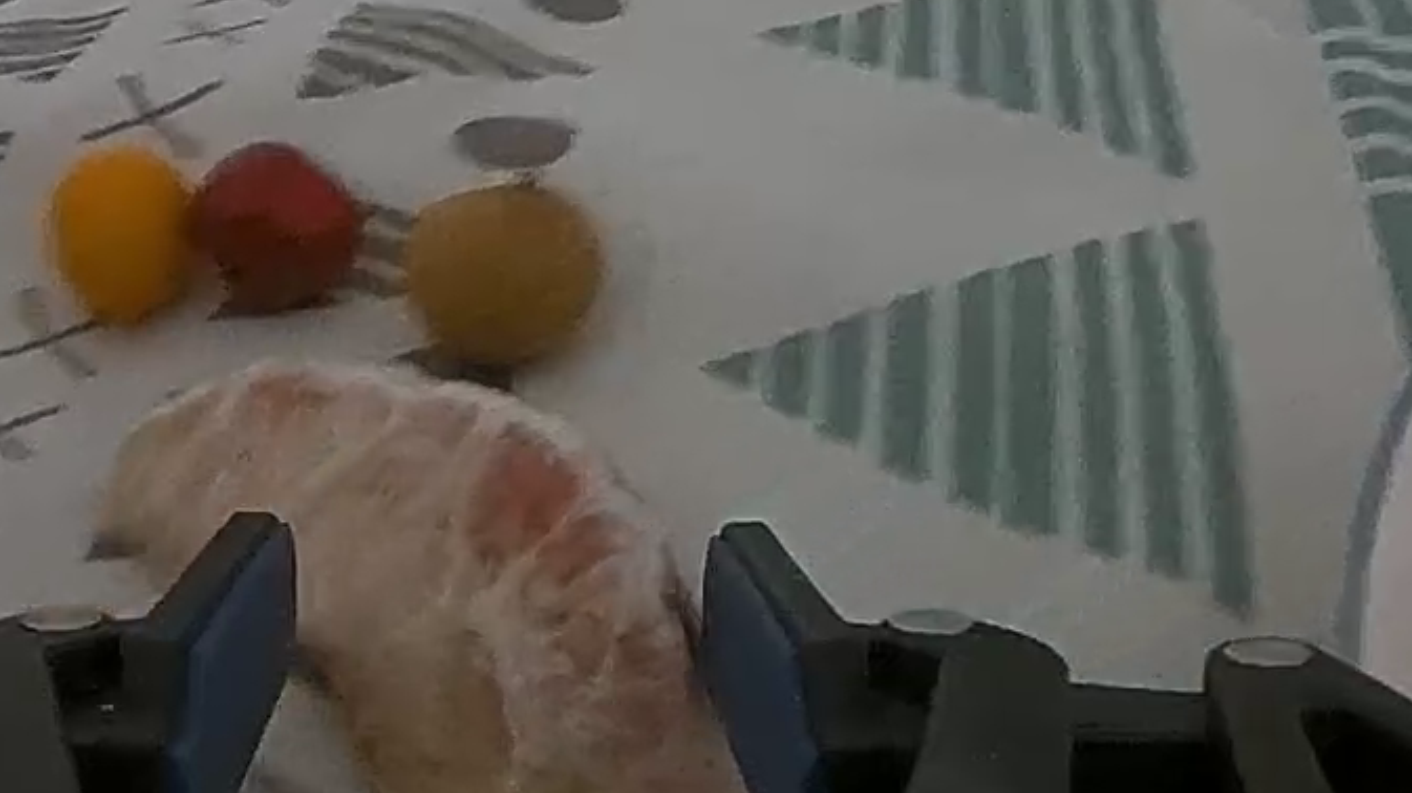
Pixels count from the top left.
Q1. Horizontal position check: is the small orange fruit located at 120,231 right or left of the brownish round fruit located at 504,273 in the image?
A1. Left.

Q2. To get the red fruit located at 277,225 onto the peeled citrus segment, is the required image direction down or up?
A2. Down.

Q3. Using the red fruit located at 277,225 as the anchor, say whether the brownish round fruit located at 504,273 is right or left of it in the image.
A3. Right.

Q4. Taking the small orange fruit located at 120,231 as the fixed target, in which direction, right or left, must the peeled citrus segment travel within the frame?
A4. Left.

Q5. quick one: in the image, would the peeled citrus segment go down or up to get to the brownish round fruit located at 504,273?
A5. Up.

